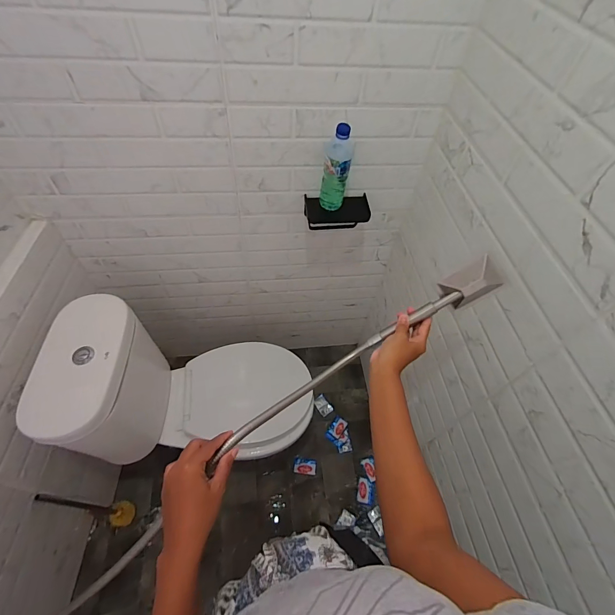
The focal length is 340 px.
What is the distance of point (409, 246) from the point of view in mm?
1021

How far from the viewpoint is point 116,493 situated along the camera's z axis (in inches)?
48.35

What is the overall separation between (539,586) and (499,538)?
0.339ft

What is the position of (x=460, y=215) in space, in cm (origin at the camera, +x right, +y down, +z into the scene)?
(34.2, -20.5, 75.1)

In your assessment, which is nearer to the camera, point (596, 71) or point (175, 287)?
point (596, 71)

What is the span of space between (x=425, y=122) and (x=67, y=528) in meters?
1.521

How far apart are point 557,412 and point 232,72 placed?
855 millimetres

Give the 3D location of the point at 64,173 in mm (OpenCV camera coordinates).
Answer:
(-584, -324, 810)

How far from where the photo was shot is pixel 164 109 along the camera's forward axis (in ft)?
2.382

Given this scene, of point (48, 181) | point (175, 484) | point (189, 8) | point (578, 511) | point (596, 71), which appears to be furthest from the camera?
point (48, 181)

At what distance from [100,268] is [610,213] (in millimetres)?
1215

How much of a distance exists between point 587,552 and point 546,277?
41.1 centimetres

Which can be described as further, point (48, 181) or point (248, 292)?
point (248, 292)

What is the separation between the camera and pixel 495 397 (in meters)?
0.673

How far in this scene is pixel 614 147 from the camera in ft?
1.384

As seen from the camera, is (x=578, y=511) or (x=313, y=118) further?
(x=313, y=118)

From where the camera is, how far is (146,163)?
822mm

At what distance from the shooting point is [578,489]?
50.2 cm

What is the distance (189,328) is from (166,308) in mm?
137

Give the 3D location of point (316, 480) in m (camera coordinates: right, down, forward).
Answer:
(0.037, 0.681, 1.325)

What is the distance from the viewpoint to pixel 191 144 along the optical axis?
0.791m

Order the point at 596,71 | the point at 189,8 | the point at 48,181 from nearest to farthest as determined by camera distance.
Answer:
the point at 596,71 < the point at 189,8 < the point at 48,181

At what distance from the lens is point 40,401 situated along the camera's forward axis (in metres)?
0.729
